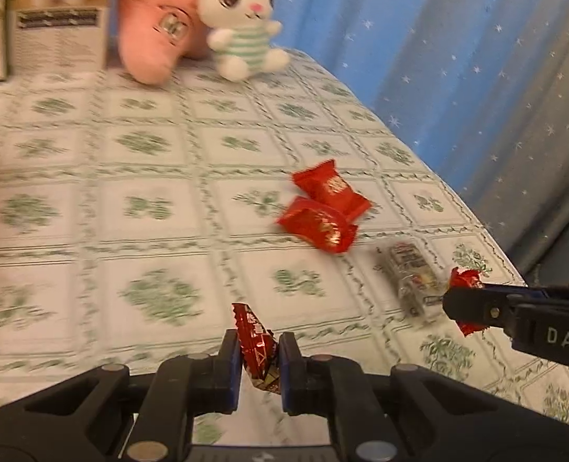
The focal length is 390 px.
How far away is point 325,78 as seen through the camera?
2.051 feet

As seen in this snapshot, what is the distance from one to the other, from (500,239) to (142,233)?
1.166 metres

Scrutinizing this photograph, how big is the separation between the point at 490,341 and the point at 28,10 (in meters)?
0.623

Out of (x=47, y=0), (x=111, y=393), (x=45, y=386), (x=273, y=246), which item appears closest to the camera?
(x=111, y=393)

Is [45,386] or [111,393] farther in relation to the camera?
[45,386]

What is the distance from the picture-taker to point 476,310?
0.185 m

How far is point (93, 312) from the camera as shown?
22.1 centimetres

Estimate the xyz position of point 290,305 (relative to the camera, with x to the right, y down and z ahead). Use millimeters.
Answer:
(4, 52, 272)

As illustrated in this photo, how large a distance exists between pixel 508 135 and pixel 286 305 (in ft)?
3.312

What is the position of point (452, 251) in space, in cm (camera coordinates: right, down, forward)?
(17.3, 1.9, 37.6)

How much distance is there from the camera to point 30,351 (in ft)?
0.618

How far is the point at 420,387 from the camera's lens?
0.271 feet

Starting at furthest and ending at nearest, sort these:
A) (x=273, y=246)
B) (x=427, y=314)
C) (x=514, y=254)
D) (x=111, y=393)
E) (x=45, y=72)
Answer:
1. (x=514, y=254)
2. (x=45, y=72)
3. (x=273, y=246)
4. (x=427, y=314)
5. (x=111, y=393)

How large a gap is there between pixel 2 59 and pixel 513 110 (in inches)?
45.13

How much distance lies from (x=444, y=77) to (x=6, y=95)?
0.833 m

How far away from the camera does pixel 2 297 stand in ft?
0.669

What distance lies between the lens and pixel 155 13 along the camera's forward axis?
1.428ft

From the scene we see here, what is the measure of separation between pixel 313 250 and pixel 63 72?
40.6cm

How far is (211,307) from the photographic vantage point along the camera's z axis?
25.2 centimetres

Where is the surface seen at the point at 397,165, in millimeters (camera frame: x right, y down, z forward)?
(139, -81, 462)

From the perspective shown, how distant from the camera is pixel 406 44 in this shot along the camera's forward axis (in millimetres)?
782

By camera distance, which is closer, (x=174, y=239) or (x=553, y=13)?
(x=174, y=239)

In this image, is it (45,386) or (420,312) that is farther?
(420,312)
